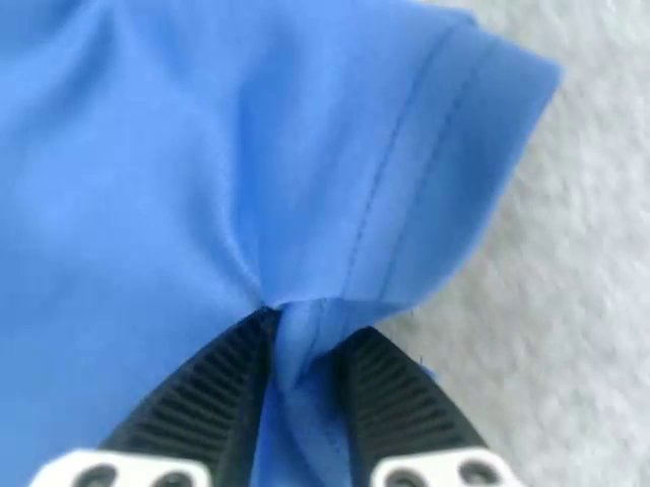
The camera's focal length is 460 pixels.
- farther from camera: the point at <47, 113> than the point at <588, 110>? Return a boolean.
= false
- Looking from the camera, how much further away is the point at <527, 325> than the point at <300, 425>? Use cm.
= 5
- Estimate how far from the lens the point at <155, 225> is. Use cm.
= 12
- i need the depth for the point at <574, 323>
Use cm.
= 18
- In this picture, how far from the camera is the point at <236, 229>? Use cm.
= 13
